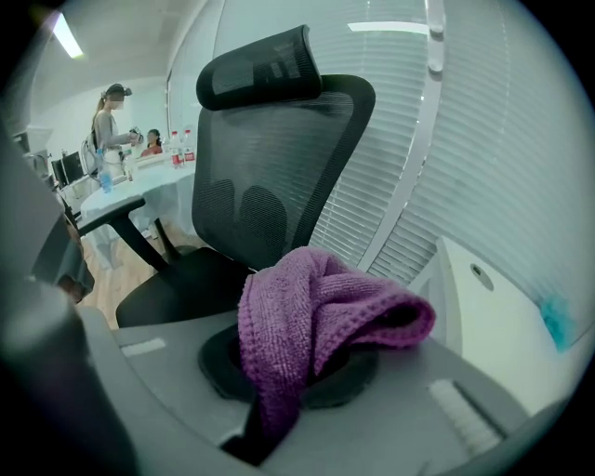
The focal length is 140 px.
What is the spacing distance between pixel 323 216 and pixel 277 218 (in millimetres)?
166

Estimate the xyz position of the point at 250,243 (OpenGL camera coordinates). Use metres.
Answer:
(-0.123, -0.024, -0.365)

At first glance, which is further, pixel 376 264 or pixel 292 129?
pixel 376 264

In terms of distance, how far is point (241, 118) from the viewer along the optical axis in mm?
266

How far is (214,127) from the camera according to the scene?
1.012 feet

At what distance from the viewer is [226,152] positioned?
315 mm

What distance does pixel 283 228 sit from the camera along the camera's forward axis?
0.30 meters

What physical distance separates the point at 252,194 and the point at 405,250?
0.40 meters

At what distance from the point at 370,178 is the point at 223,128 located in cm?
39.6

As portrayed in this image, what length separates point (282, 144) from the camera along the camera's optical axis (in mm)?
247

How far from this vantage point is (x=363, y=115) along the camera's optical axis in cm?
17.2

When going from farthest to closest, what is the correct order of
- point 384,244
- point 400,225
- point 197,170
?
point 197,170 → point 384,244 → point 400,225

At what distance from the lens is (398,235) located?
293 millimetres

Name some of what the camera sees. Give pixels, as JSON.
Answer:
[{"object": "person", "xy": [106, 121]}]

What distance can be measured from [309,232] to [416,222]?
0.805ft

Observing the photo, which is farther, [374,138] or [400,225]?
[400,225]

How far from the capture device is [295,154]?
0.798ft

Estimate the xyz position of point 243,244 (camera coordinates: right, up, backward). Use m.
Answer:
(-0.150, -0.027, -0.379)
